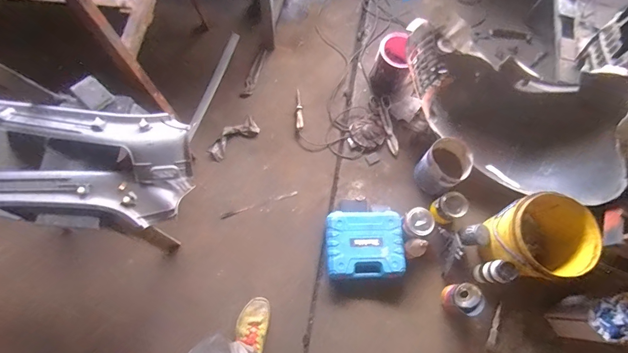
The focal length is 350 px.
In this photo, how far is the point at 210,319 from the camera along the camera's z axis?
49.66 inches

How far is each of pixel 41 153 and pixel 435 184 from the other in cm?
125.7

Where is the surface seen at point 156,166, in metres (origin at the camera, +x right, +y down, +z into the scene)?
(-0.418, -0.026, 0.942)

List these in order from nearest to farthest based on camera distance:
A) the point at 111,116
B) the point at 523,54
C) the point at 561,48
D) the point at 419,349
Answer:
the point at 111,116 < the point at 419,349 < the point at 561,48 < the point at 523,54

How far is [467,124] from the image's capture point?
149.1 cm

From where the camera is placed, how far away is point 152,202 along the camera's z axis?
3.059ft

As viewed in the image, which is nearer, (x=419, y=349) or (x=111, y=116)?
(x=111, y=116)

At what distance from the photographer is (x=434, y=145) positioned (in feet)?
4.186

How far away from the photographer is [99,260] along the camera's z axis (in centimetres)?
129.6

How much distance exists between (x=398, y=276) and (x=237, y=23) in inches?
49.48

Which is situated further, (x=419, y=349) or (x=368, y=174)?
(x=368, y=174)

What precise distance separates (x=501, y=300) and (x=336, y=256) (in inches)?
25.74

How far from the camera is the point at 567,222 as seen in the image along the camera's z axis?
1.133m

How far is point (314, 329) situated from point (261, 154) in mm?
689

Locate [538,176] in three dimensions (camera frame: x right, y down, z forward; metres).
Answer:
(0.891, -0.001, 1.356)

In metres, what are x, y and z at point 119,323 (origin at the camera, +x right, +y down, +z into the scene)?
(-0.696, 0.527, 1.267)

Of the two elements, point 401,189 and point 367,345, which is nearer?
point 367,345

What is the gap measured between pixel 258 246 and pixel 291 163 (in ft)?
1.138

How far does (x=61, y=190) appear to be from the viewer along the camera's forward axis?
3.044ft

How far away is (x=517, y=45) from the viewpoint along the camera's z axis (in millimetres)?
1593

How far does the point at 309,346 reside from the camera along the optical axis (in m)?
1.220

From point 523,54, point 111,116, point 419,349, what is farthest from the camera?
point 523,54

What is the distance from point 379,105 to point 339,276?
74.2 cm
